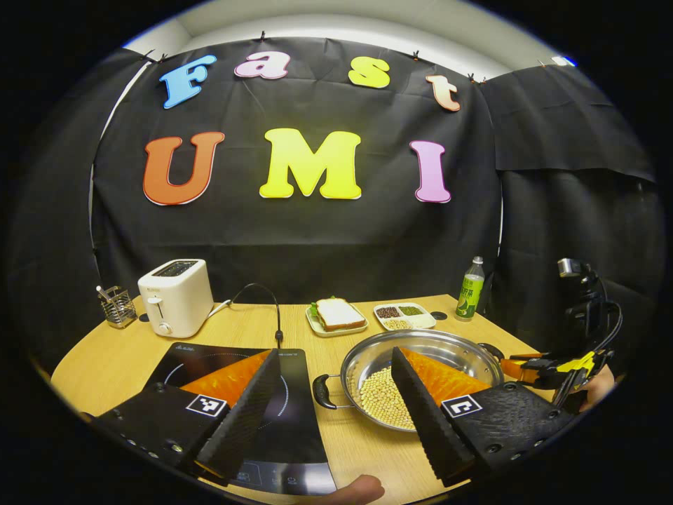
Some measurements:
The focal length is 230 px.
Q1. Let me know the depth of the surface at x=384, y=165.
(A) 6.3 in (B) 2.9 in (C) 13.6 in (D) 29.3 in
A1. (D) 29.3 in

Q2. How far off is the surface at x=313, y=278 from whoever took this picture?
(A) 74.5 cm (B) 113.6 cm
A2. (A) 74.5 cm

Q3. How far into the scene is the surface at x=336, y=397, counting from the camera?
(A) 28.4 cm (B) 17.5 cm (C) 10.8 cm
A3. (A) 28.4 cm

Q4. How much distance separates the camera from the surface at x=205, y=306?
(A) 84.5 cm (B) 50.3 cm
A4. (B) 50.3 cm

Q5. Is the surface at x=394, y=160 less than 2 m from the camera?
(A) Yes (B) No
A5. (A) Yes

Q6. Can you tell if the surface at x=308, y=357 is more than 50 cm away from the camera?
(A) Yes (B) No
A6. (B) No

